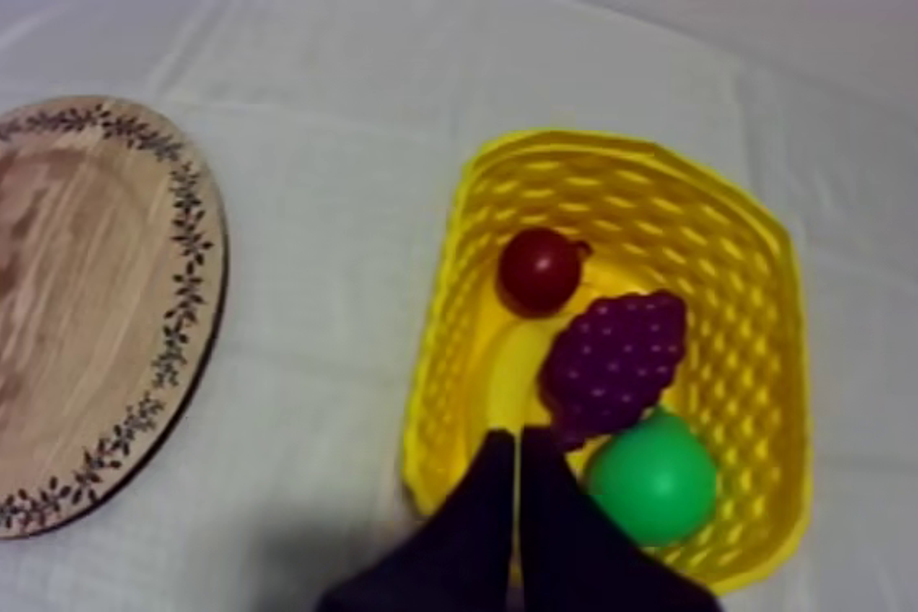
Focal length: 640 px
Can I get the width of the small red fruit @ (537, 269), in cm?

Around 4.4cm, I'd say.

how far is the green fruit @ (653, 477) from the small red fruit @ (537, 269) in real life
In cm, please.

That's roughly 12.5cm.

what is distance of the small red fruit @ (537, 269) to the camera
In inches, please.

The depth is 13.3in.

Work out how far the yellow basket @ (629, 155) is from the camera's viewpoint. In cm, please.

About 31.5cm.

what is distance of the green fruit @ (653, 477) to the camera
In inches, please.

Maybe 11.2in.

